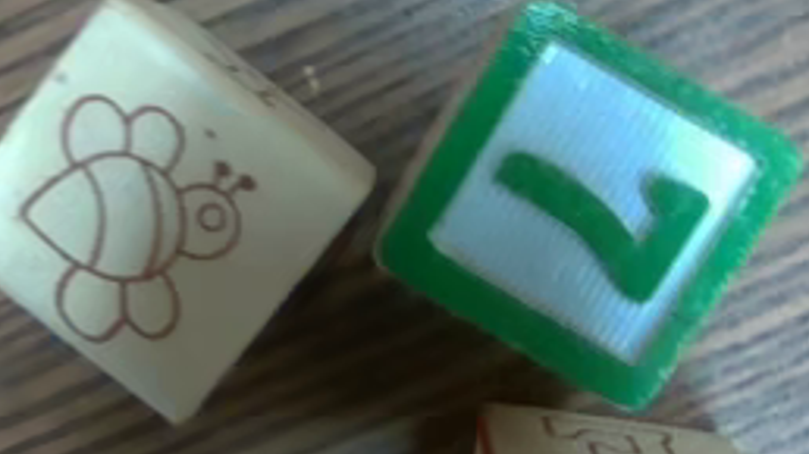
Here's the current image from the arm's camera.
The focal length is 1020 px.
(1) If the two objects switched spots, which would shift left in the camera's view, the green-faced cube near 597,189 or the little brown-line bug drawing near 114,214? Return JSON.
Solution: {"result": "the green-faced cube"}
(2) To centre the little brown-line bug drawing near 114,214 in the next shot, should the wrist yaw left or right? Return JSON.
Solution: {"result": "left"}
